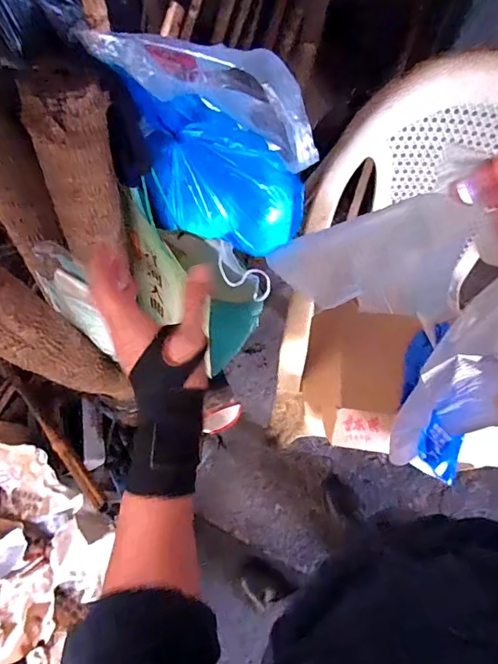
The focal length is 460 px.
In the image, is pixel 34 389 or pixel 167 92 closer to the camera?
pixel 167 92

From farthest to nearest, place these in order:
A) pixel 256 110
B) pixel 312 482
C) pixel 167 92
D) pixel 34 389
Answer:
pixel 312 482
pixel 34 389
pixel 256 110
pixel 167 92

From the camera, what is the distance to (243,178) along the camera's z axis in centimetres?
53.8

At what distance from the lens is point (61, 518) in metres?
1.012

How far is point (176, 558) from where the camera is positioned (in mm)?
329

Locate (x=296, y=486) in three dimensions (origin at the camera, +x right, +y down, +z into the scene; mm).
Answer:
(123, 402, 1198)

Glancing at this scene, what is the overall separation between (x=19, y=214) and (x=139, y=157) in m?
0.193

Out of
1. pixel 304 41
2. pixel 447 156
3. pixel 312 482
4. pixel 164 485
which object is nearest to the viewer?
pixel 164 485

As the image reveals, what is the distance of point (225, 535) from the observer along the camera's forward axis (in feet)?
3.779

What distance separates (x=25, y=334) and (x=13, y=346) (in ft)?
0.060

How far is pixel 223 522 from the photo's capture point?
116.3cm

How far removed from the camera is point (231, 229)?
59.1 cm

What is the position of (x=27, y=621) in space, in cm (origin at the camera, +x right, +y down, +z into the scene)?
(-43.8, 57.1, 91.0)

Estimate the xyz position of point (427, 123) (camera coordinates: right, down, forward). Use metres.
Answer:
(0.297, -0.348, 0.769)

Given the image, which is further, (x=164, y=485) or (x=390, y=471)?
(x=390, y=471)

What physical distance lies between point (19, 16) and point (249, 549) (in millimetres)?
1119

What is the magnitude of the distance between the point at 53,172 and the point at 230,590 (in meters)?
1.019

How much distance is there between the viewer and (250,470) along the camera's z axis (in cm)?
121.5

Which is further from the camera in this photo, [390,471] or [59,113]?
[390,471]

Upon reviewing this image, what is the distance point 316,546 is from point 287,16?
1182 mm

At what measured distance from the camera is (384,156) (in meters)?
0.809

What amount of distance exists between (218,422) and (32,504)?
1.448ft

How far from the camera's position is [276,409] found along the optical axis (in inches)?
41.06
